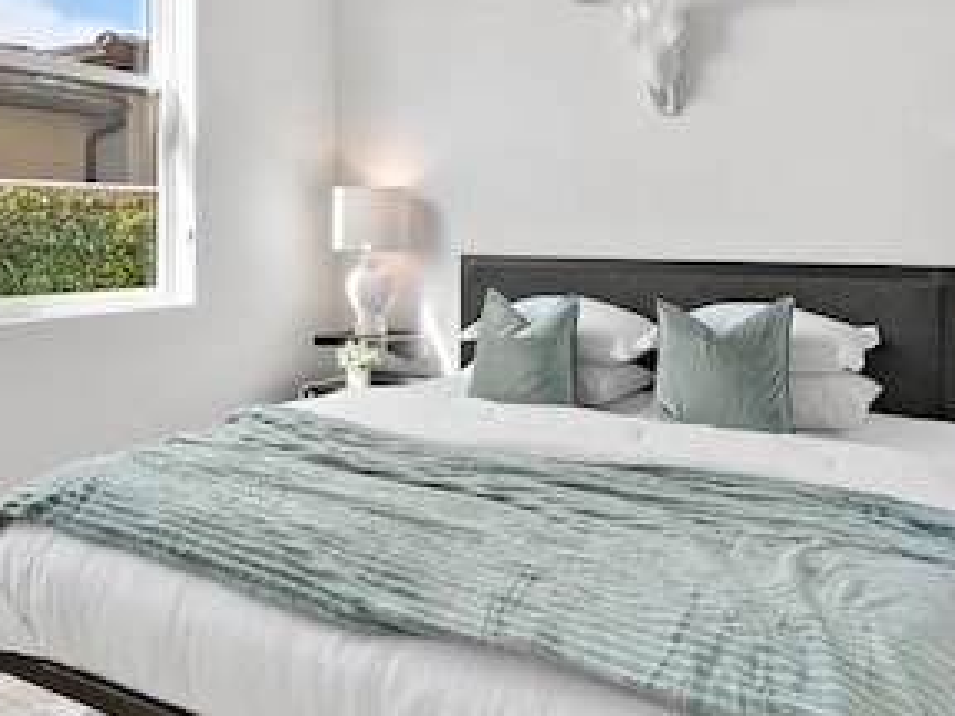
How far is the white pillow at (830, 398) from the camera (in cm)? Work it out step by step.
Opposite edges: (790, 391), (882, 391)
Physical size ≈ 28.4 cm
Apparent size = 882 − 790 = 92 px
Focal length ≈ 890 px
Depth = focal length × physical size ÷ apparent size = 890 × 28.4 ÷ 92 = 274.7 cm
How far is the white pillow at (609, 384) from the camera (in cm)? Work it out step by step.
Opposite edges: (575, 384), (651, 384)
Physical size ≈ 26.1 cm
Apparent size = 651 − 575 = 76 px
Depth = focal length × physical size ÷ apparent size = 890 × 26.1 ÷ 76 = 305.6 cm
